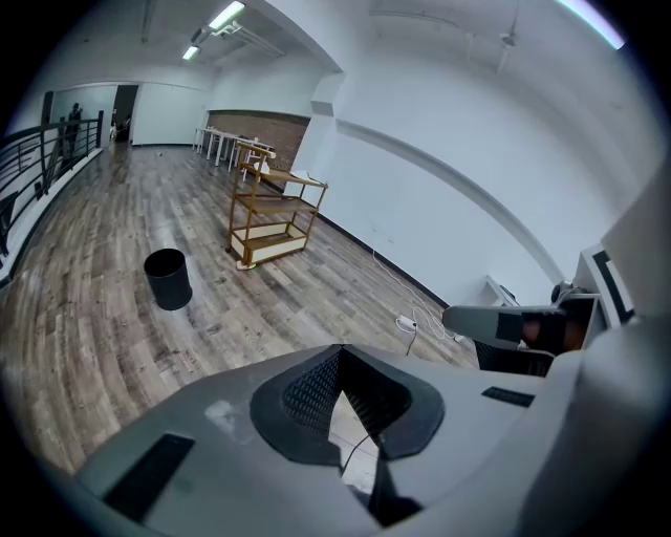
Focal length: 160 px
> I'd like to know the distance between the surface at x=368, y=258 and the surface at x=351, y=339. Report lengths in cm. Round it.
Around 130 cm, point to point.
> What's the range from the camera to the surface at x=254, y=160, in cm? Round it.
It's about 280 cm away.
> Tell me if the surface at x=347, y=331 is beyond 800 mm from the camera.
Yes
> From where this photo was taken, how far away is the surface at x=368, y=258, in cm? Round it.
It's about 212 cm away.
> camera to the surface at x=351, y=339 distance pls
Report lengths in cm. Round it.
About 103 cm.
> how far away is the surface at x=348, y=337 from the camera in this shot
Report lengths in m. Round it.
Close to 1.03 m.
